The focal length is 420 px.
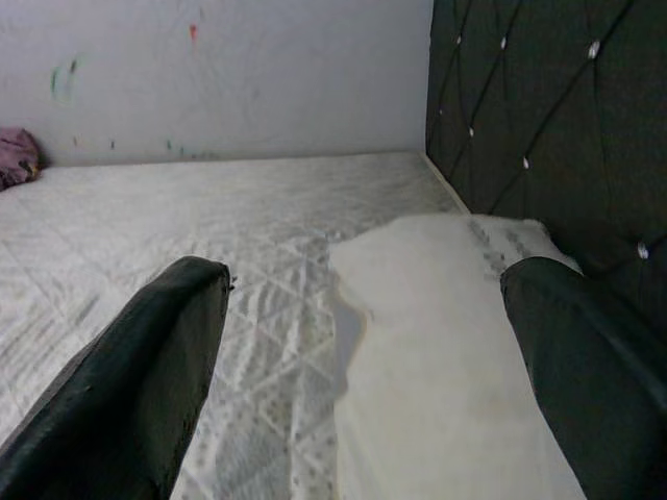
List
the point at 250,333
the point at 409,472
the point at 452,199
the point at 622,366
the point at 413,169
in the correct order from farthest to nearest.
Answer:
the point at 413,169 > the point at 452,199 > the point at 250,333 > the point at 409,472 > the point at 622,366

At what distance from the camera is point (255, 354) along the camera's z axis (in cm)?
57.6

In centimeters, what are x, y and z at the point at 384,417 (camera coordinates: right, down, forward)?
(3.8, 13.3, 33.0)

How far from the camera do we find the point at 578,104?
1.748 feet

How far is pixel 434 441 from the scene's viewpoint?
293 millimetres

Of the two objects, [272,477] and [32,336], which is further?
[32,336]

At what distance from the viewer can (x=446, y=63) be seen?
106.1cm

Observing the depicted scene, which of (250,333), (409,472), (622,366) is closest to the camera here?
(622,366)

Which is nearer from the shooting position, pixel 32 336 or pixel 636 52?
pixel 636 52

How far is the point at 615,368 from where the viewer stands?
0.067 metres

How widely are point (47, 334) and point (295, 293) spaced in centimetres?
37.4

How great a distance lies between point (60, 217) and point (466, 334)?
40.56 inches

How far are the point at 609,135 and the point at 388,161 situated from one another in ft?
2.674

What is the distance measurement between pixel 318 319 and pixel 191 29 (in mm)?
1018

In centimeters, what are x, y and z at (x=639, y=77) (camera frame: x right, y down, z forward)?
(31.0, -17.2, 43.4)

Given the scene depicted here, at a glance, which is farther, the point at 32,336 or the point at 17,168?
the point at 17,168

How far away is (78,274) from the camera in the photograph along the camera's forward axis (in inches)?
30.71

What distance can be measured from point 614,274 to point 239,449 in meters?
0.460

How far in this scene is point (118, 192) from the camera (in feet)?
3.795

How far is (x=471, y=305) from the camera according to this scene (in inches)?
15.11

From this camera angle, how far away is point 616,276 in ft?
1.573

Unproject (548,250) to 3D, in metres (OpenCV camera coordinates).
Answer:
(0.250, 0.005, 0.495)
